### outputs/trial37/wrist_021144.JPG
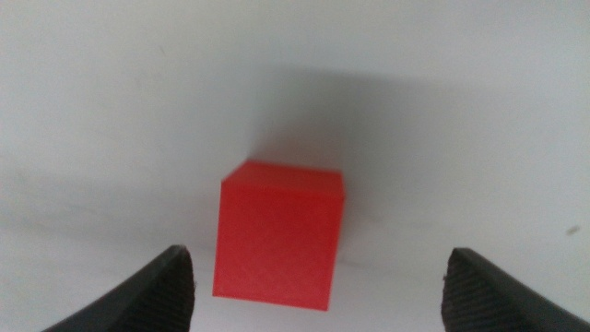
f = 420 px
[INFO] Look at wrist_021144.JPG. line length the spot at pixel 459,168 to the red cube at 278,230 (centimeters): 10.4
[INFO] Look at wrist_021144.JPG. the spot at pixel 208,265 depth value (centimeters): 22.8
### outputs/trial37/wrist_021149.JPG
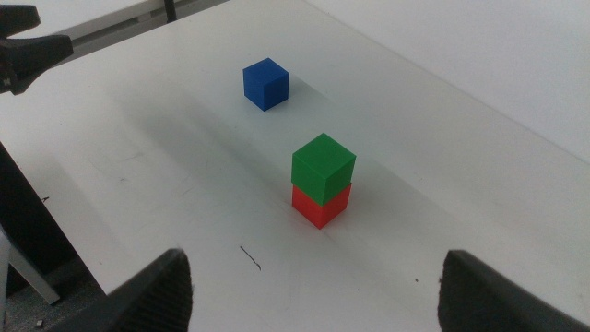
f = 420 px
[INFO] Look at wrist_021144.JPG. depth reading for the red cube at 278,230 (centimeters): 16.1
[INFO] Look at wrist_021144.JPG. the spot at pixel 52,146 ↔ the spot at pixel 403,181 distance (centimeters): 18.4
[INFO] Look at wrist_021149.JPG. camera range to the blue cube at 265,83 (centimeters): 61.8
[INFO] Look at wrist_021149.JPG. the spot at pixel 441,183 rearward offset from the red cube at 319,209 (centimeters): 9.4
